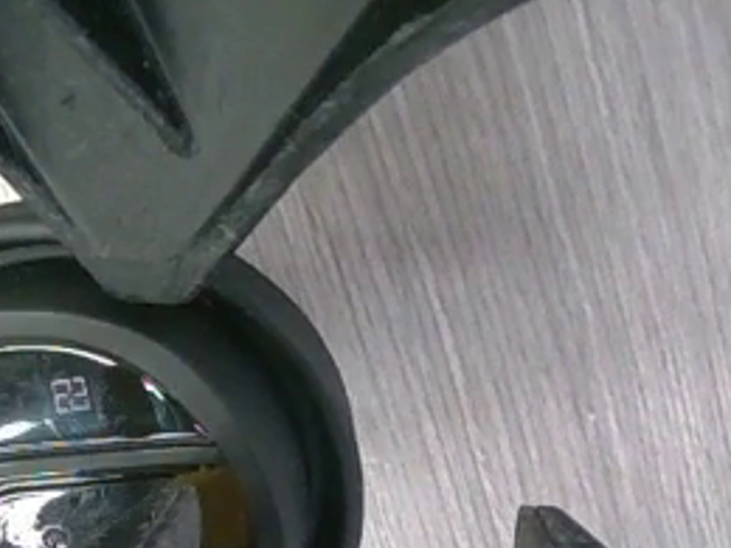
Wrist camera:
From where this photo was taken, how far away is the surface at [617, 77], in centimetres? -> 27.0
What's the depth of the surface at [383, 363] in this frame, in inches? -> 10.9
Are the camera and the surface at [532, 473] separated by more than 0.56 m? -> no
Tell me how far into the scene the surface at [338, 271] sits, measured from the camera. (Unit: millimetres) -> 272
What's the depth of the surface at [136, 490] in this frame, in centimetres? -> 14.9
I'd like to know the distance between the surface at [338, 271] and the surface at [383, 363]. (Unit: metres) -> 0.026
